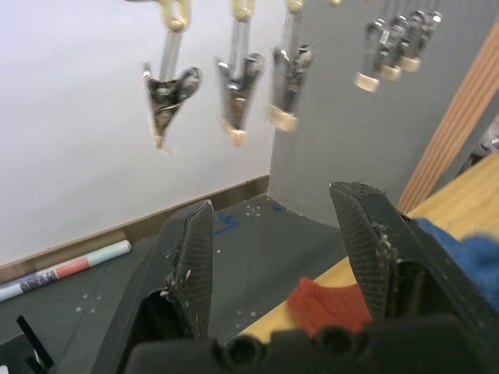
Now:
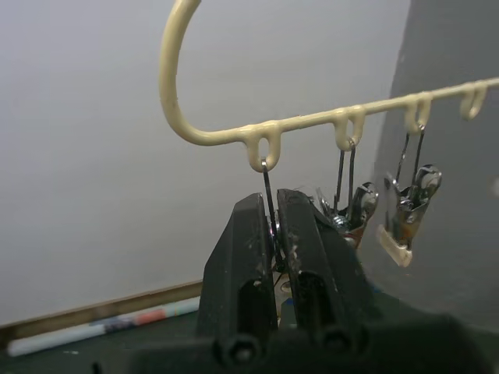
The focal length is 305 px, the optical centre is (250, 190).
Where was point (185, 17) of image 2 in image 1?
moved
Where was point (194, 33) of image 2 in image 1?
out of view
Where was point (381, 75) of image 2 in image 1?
out of view
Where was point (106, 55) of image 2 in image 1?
out of view
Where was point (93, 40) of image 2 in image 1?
out of view
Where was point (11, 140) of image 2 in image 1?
out of view
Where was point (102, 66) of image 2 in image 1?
out of view
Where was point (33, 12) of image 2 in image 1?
out of view
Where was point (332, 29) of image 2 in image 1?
out of view
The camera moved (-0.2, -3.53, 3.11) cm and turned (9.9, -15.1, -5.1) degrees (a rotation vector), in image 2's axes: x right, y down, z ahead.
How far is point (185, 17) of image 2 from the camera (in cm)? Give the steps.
Same point in image 1: it moved, so can't triangulate
Depth ≈ 9.3 cm
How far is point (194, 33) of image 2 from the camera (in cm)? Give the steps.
Same point in image 1: out of view, so can't triangulate
Depth ≈ 64.4 cm
